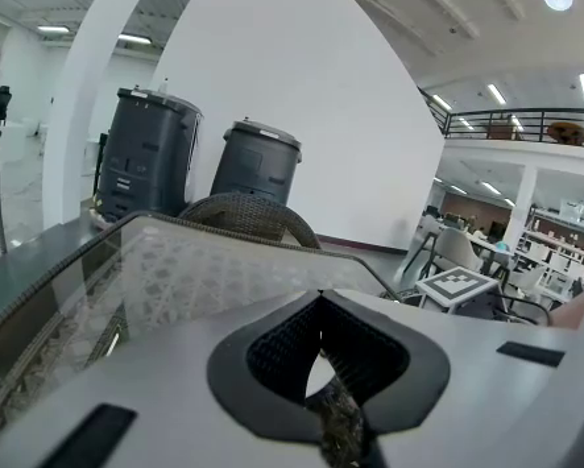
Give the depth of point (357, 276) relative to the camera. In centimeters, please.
49.5cm.
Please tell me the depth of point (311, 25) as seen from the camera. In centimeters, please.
135.6cm.
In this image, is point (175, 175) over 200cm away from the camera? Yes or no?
No.
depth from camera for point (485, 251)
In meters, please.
1.515m.
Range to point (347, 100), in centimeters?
177.4cm.
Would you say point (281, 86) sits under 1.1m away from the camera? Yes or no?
No.
